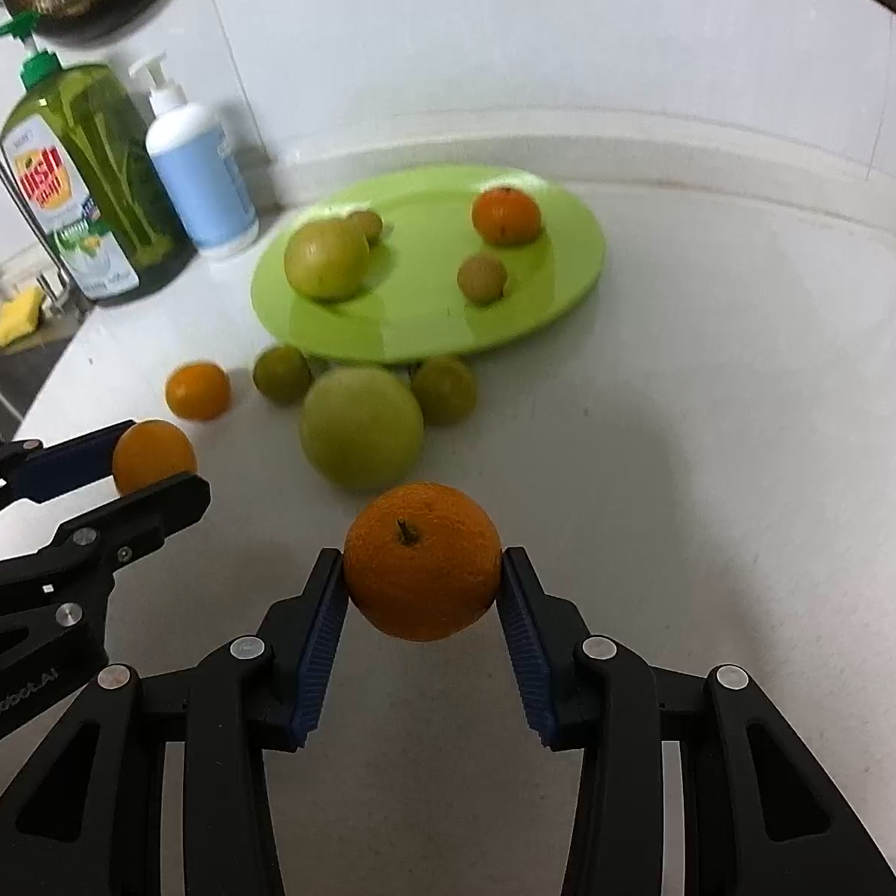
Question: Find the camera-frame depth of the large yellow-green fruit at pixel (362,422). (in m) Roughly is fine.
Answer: 0.16 meters.

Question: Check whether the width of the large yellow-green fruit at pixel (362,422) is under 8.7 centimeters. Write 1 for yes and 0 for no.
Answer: 1

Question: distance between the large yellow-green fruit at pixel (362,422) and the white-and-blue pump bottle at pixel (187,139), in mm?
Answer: Around 266 millimeters, point to point.

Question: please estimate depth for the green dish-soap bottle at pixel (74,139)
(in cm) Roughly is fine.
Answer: 21 centimeters.

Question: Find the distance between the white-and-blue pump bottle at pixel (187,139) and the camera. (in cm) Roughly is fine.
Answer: The camera is 25 centimeters from the white-and-blue pump bottle at pixel (187,139).

